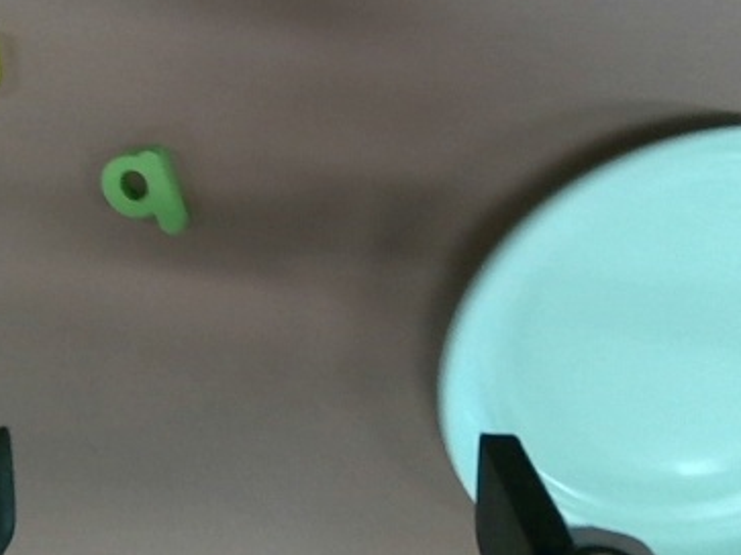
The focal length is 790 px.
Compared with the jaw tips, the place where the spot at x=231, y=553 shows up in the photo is lower.
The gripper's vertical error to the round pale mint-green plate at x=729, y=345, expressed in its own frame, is 2.2 centimetres down.
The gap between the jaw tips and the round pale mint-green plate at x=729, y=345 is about 21.1 centimetres.
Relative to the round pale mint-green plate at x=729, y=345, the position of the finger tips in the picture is lower.
